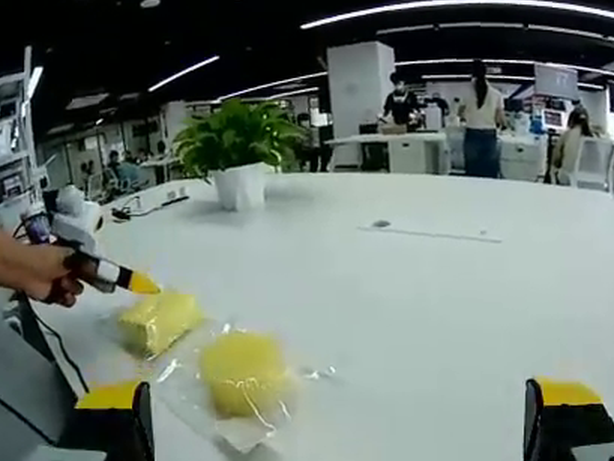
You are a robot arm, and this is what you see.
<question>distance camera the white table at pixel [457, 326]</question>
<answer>0.31 m</answer>
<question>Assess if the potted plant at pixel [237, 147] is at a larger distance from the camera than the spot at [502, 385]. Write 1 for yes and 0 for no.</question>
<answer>1</answer>
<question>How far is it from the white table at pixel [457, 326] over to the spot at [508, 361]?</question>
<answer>0.08 m</answer>
